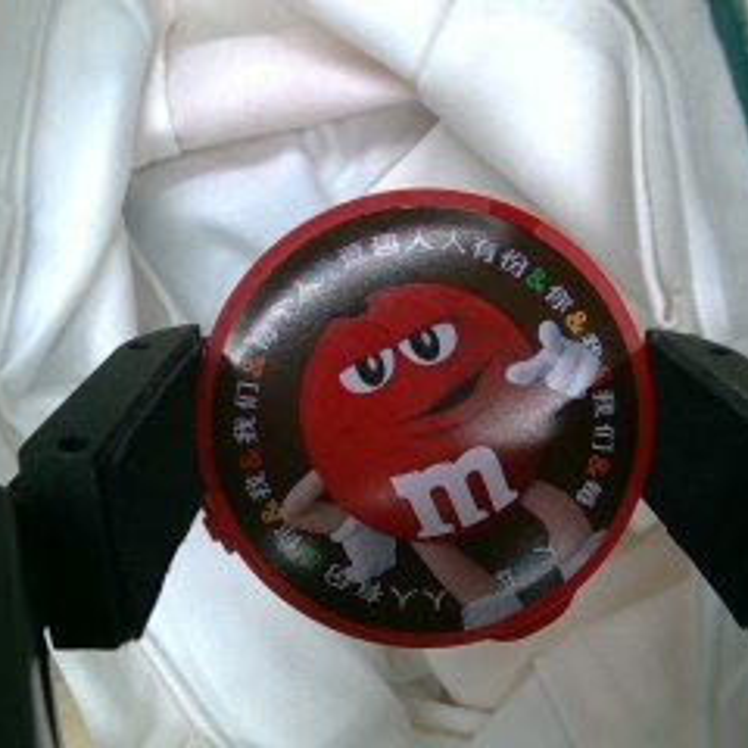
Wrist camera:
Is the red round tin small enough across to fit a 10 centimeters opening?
yes
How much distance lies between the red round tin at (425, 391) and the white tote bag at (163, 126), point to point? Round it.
roughly 19 centimeters
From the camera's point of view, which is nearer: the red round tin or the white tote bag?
the red round tin
